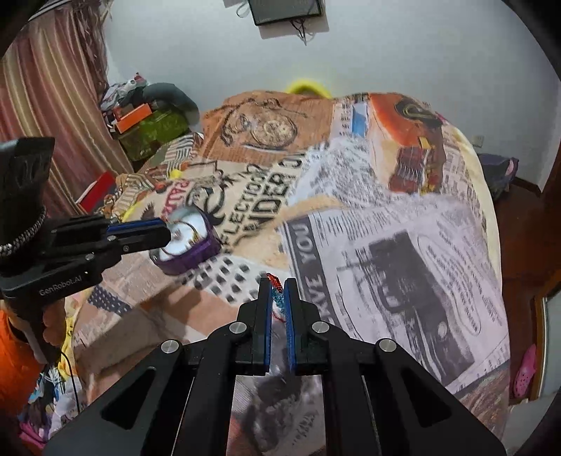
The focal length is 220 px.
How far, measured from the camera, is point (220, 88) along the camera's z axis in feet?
4.275

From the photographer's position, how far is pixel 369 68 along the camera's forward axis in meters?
0.893

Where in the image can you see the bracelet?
(277, 291)

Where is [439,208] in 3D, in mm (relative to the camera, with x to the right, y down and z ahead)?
(226, -32, 230)

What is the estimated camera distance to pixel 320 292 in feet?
0.620

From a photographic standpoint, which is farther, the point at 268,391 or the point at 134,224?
the point at 134,224

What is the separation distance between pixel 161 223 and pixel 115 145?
6.192 ft

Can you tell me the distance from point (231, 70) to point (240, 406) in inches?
64.70

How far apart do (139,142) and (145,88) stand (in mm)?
436

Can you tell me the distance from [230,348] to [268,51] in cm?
149.6

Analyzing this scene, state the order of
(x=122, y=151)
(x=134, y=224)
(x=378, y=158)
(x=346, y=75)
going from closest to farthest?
(x=134, y=224), (x=378, y=158), (x=346, y=75), (x=122, y=151)

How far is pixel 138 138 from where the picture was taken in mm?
1305

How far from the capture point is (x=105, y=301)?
0.251 m

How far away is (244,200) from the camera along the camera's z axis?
0.325m

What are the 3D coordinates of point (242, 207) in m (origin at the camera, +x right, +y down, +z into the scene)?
(-0.046, -0.036, 0.316)

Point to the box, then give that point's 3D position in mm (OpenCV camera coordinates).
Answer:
(196, 254), at (-96, 29, 260)

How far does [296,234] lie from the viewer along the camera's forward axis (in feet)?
0.725

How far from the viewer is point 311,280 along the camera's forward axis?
0.636 feet

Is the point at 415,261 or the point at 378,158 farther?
the point at 378,158
